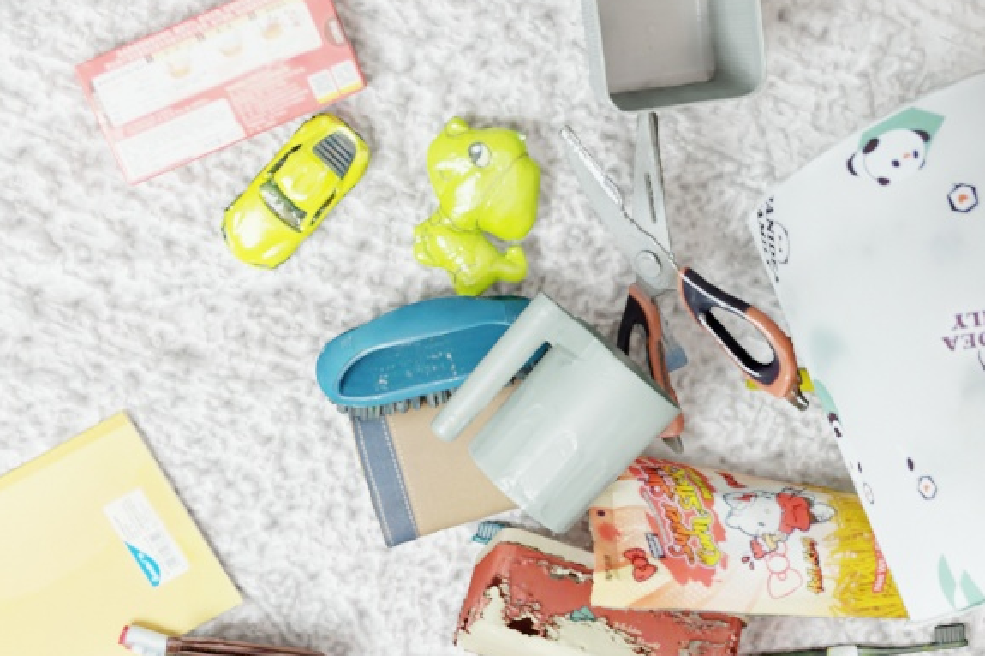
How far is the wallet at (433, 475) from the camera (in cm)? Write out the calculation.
Edge pixels: (350, 424), (516, 387)
Actual span ≈ 10.6 cm
Span in pixels = √((516 - 350)² + (424 - 387)²) = 170 px
Focal length ≈ 1570 px
Distance from the camera = focal length × actual span / span in pixels = 1570 × 10.6 / 170 = 97.9 cm
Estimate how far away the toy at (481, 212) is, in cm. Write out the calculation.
Edge pixels: (463, 119), (463, 295)
Actual span ≈ 10.6 cm
Span in pixels = 295 - 119 = 176 px
Distance from the camera = focal length × actual span / span in pixels = 1570 × 10.6 / 176 = 94.6 cm
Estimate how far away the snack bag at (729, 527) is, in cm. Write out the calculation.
Edge pixels: (589, 530), (875, 543)
Actual span ≈ 17.7 cm
Span in pixels = √((875 - 589)² + (543 - 530)²) = 286 px
Distance from the camera = focal length × actual span / span in pixels = 1570 × 17.7 / 286 = 97.2 cm
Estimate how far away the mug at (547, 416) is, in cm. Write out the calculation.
Edge pixels: (486, 353), (621, 473)
Actual span ≈ 10.6 cm
Span in pixels = √((621 - 486)² + (473 - 353)²) = 181 px
Distance from the camera = focal length × actual span / span in pixels = 1570 × 10.6 / 181 = 91.9 cm
